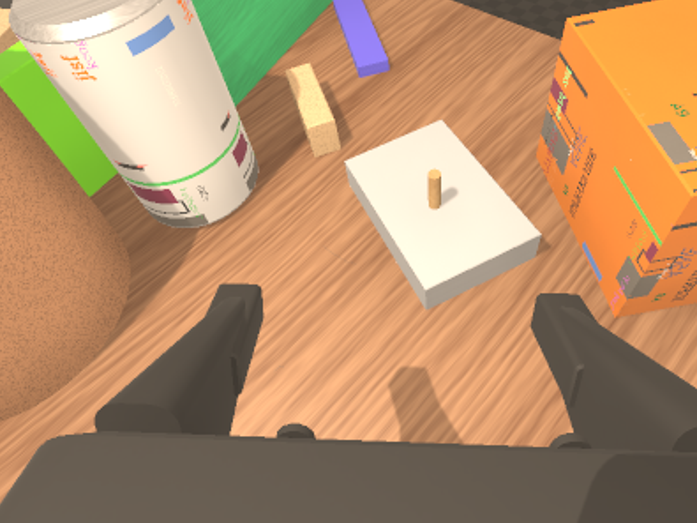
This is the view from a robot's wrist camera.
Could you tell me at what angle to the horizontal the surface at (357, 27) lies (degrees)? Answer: 0 deg
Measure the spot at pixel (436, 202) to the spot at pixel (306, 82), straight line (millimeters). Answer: 115 millimeters
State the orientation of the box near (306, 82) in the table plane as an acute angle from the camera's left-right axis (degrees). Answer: 73 deg
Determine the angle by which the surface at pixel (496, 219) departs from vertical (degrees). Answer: 90 deg
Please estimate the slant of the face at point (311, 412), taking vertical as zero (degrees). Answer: 90 deg
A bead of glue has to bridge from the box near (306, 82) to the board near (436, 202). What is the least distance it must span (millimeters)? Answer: 26 millimeters
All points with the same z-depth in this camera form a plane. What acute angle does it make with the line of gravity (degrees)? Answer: 58 deg
